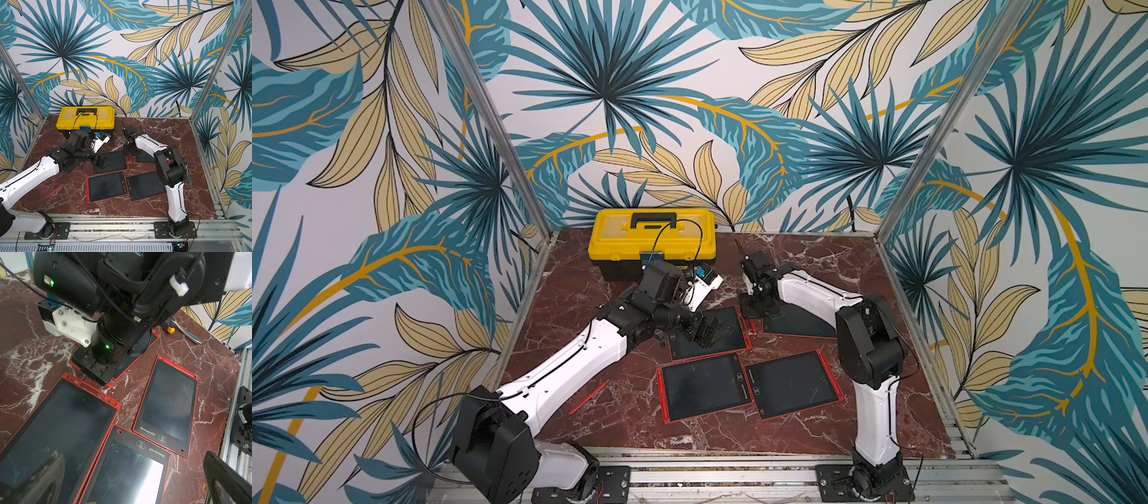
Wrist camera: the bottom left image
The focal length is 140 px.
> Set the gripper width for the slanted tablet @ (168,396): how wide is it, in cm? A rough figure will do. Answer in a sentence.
In reality, the slanted tablet @ (168,396) is 14 cm wide.
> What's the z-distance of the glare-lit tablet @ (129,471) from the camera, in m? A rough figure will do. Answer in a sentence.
The distance from the camera to the glare-lit tablet @ (129,471) is 0.27 m.
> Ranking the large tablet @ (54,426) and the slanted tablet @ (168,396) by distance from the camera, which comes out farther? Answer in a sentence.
Comparing how far the large tablet @ (54,426) and the slanted tablet @ (168,396) are from the camera, the farther is the slanted tablet.
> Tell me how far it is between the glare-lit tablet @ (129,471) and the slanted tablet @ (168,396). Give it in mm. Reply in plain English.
Straight-line distance, the glare-lit tablet @ (129,471) to the slanted tablet @ (168,396): 189 mm.
